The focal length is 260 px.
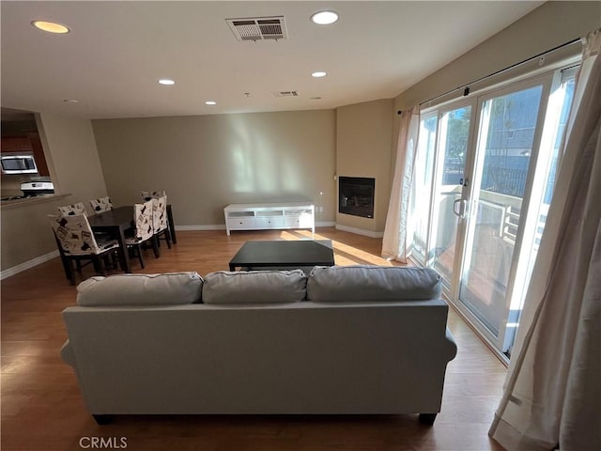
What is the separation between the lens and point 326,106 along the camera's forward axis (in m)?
4.75

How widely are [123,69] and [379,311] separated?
2920mm

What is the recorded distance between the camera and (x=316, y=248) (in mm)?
2936

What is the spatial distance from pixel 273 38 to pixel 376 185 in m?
3.15

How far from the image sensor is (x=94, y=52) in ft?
6.40

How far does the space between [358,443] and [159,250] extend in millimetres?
4137

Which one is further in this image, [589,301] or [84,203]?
[84,203]

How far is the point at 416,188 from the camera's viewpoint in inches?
139

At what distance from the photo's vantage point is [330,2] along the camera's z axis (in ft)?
4.68

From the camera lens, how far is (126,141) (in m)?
5.29

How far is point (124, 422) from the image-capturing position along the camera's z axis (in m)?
1.56

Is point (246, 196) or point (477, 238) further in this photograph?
point (246, 196)

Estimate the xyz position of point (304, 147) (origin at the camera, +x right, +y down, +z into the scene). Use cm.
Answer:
(8, -156, 523)

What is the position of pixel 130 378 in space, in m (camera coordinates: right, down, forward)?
(-0.93, 0.84, 1.43)

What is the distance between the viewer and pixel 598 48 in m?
1.13

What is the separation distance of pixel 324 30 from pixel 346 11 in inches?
9.9

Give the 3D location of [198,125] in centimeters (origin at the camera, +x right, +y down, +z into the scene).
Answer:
(-204, -200, 521)

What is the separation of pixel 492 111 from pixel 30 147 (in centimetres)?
796

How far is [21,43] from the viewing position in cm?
177

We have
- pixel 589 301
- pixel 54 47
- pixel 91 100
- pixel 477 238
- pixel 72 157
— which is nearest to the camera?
pixel 589 301

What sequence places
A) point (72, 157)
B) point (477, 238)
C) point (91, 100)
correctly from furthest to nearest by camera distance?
1. point (72, 157)
2. point (91, 100)
3. point (477, 238)

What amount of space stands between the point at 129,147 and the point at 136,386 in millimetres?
5286

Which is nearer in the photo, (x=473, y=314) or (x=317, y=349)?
(x=317, y=349)
